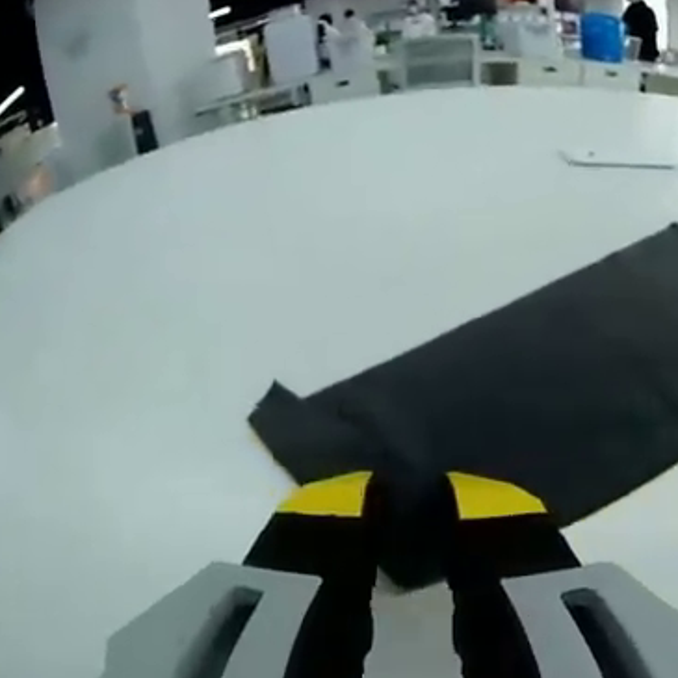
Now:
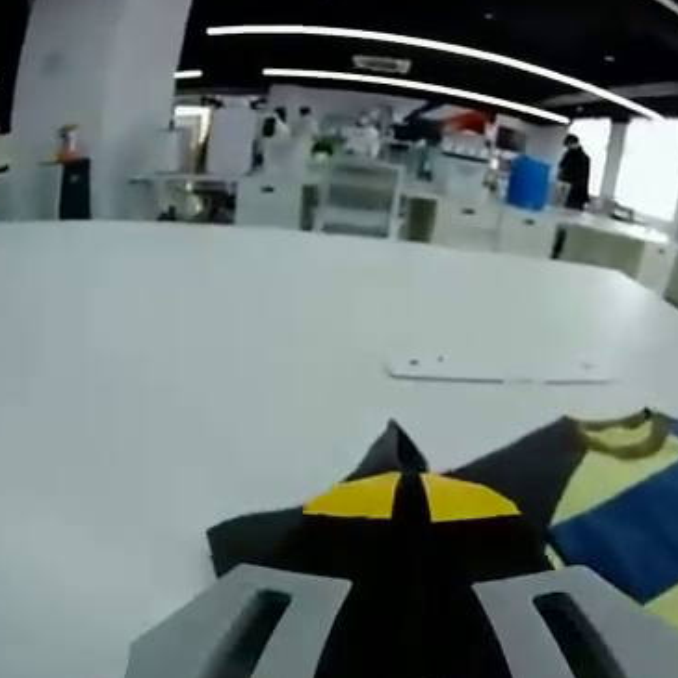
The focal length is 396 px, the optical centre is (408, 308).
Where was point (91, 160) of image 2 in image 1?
[150, 110]
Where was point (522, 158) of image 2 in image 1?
[587, 16]
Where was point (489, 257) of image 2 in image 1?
[598, 90]
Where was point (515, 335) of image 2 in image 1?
[660, 138]
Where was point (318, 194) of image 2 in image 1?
[394, 77]
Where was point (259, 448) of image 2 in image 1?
[482, 223]
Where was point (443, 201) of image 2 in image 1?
[522, 62]
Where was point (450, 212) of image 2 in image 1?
[532, 72]
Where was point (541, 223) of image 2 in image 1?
[623, 75]
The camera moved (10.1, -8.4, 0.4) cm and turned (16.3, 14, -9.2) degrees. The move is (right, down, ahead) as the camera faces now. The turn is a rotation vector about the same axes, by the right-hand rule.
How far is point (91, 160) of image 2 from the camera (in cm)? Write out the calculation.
In image 1: (150, 110)
Lens distortion: too large to triangulate
Depth ≈ 173.3 cm
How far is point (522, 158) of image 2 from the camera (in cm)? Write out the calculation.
In image 1: (587, 16)
Lens distortion: too large to triangulate
Depth ≈ 252.7 cm
